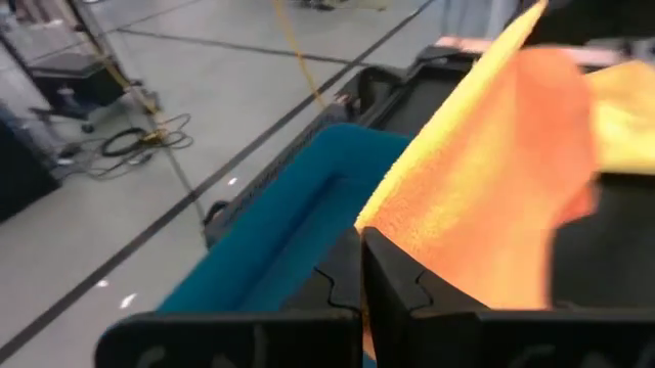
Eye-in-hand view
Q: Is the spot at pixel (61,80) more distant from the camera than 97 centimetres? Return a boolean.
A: True
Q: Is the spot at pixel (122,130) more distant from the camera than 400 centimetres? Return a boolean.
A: False
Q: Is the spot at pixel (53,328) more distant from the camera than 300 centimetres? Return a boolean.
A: False
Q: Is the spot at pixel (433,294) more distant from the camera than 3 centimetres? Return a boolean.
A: True
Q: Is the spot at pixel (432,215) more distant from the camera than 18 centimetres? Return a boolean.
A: False
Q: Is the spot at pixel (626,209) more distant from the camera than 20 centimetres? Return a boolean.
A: True
